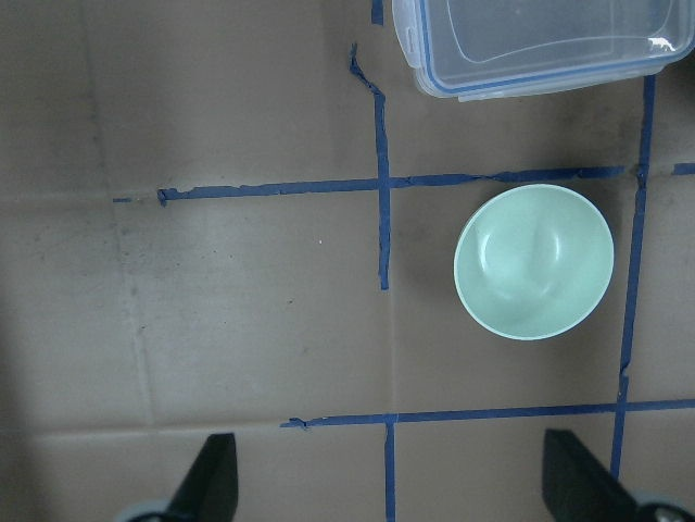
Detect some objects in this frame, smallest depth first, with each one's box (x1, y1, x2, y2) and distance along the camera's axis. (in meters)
- clear plastic container: [393, 0, 695, 101]; 0.427 m
- light green bowl: [454, 184, 614, 340]; 0.468 m

